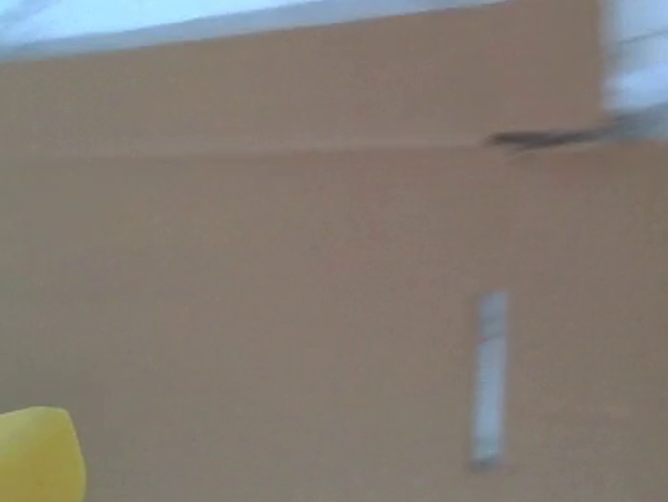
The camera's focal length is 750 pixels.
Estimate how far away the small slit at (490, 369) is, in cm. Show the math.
Actual size ≈ 5.7 cm
Edges: (486, 467), (494, 293)
Size in the image = √((494 - 486)² + (467 - 293)²) = 174 px
Distance from the camera = focal length × actual size / size in the image = 750 × 5.7 / 174 = 24.6 cm
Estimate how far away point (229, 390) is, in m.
0.297
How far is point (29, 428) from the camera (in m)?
0.084
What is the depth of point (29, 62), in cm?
38.3
